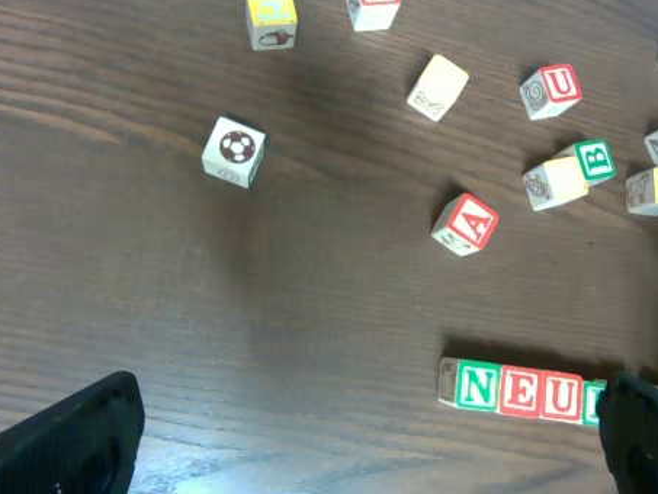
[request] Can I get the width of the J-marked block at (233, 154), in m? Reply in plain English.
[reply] The real-world width of the J-marked block at (233, 154) is close to 0.032 meters.
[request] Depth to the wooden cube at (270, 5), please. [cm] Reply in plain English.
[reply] The wooden cube at (270, 5) appears at a camera distance of 31.5 centimeters.
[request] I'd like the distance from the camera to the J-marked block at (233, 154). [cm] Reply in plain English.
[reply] Looking through the camera, the J-marked block at (233, 154) is about 28.8 centimeters away.
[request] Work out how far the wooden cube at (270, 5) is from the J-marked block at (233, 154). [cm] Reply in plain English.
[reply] As the crow flies, the wooden cube at (270, 5) to the J-marked block at (233, 154) is 11.0 centimeters.
